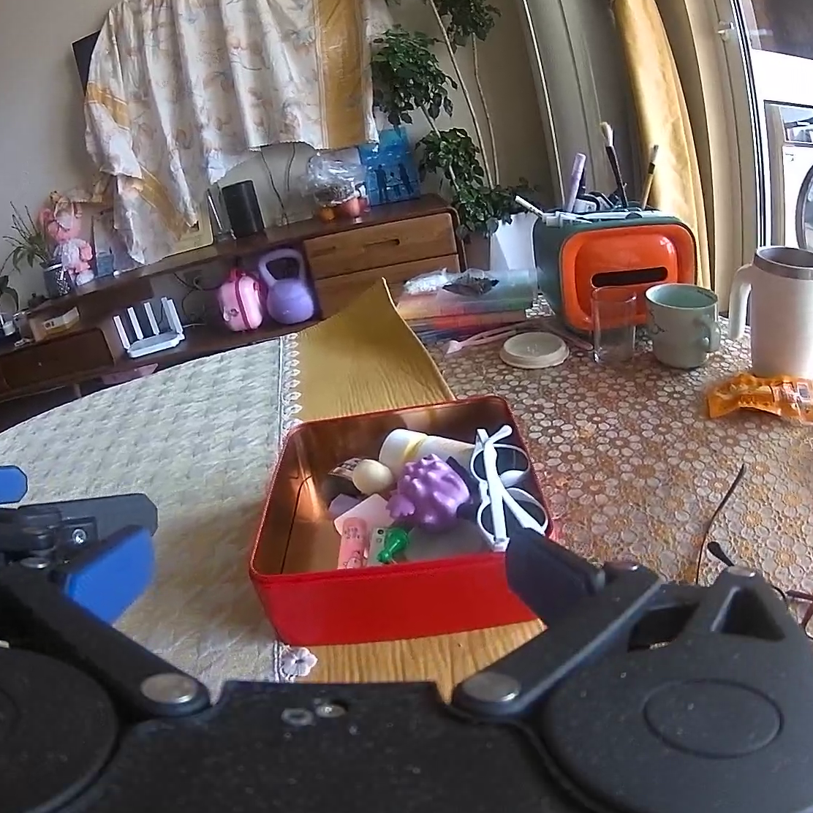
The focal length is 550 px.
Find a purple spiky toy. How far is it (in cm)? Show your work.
Location: (432, 484)
Endpoints: (407, 525), (449, 466)
Size in the image = √((449 − 407)² + (525 − 466)²) = 72 px
Physical size ≈ 4.6 cm
Distance = focal length × physical size ÷ size in the image = 550 × 4.6 ÷ 72 = 35.1 cm
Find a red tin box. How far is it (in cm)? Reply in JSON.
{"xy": [388, 608], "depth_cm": 30.0}
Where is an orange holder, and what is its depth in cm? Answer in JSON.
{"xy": [615, 272], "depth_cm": 55.6}
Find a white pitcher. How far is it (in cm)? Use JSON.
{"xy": [783, 316], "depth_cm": 38.7}
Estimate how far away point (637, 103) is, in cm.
122.1
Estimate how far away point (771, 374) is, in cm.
41.9
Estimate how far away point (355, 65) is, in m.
1.679
